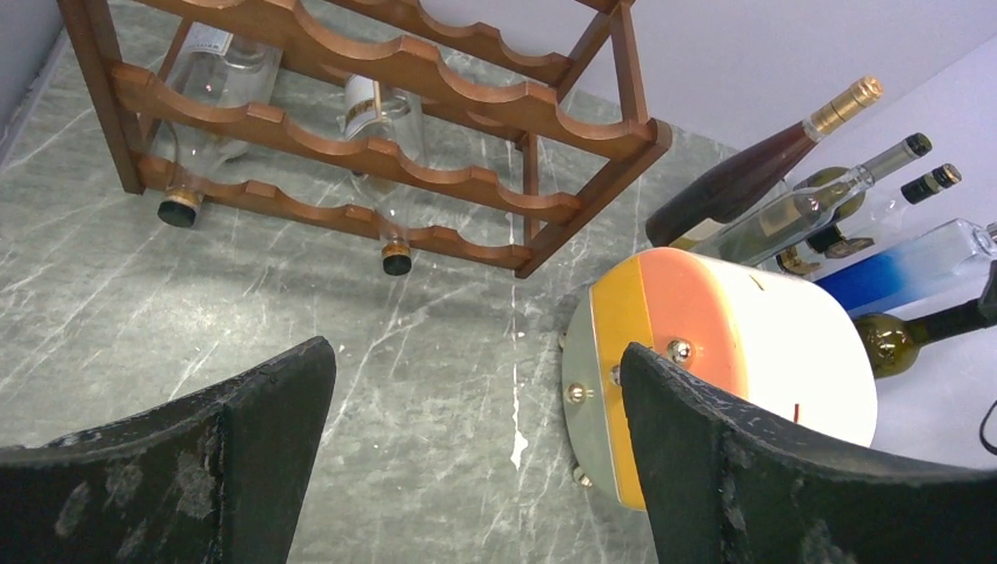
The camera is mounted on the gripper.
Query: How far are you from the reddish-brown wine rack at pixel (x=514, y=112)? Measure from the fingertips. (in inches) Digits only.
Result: 11.5
